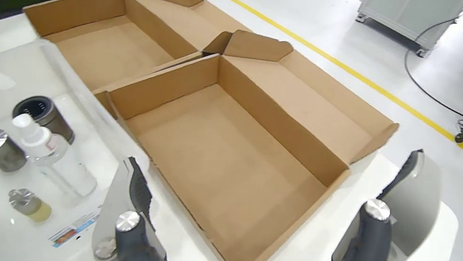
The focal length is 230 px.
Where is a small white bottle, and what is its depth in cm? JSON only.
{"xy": [48, 151], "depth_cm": 22.7}
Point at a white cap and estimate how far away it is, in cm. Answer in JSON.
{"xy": [36, 137], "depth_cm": 21.4}
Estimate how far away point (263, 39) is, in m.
0.499
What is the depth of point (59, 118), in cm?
31.0
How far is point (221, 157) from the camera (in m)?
0.379
